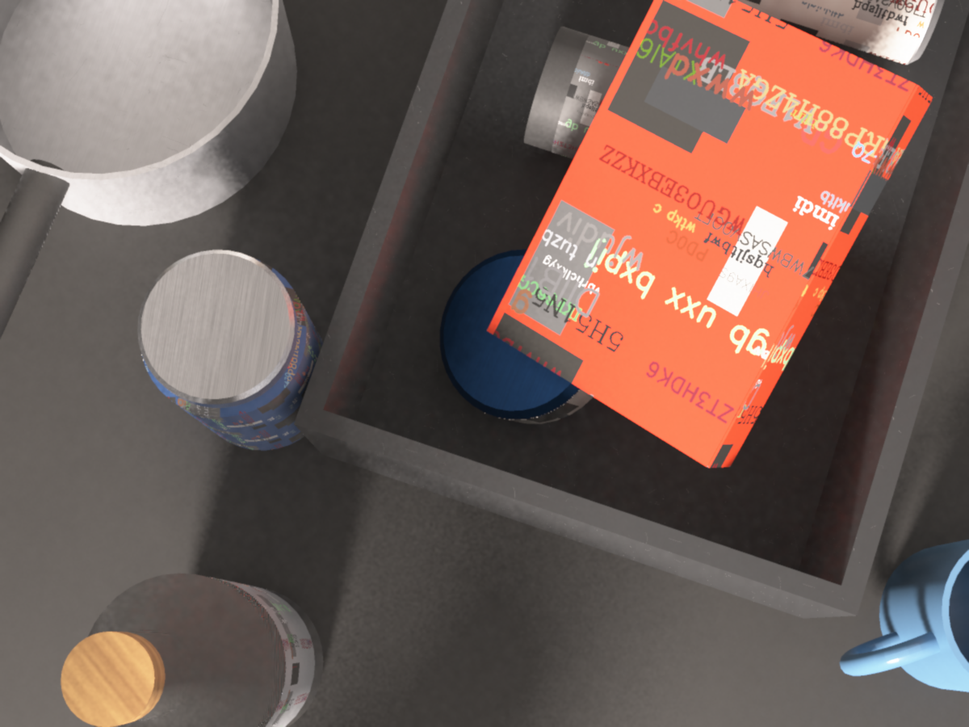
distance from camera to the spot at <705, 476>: 81.9 centimetres.
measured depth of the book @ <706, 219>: 71.0 centimetres.
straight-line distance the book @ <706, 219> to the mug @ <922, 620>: 20.9 centimetres.
